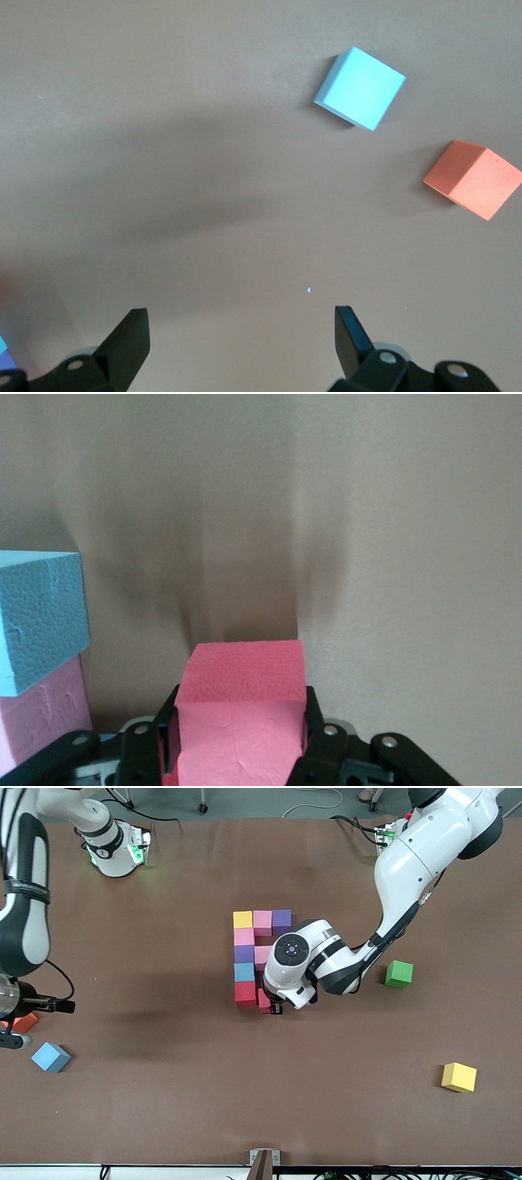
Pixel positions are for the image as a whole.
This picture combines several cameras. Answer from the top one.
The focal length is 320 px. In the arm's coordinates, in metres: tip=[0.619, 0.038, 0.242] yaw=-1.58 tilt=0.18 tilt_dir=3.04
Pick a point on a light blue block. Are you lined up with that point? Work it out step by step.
Light blue block: at (361, 87)
Going straight down, the gripper lands at: (255, 187)
Gap right in the picture ≈ 0.106 m
Gap up in the picture ≈ 0.117 m
Picture right, in the arm's axes = (cos(yaw), sin(yaw)) = (cos(-1.58), sin(-1.58)) = (-0.009, -1.000)
Picture up, in the arm's axes = (-sin(yaw), cos(yaw)) = (1.000, -0.009)
Move = gap right × picture right + gap up × picture up = 0.106 × (-0.009, -1.000) + 0.117 × (1.000, -0.009) = (0.116, -0.107) m
Target = tip + move = (0.619, 0.038) + (0.116, -0.107) = (0.735, -0.069) m
Length of the move = √(0.116² + (-0.107)²) = 0.158 m
Lined up (within 0.02 m)? 0.158 ≥ 0.02, so no
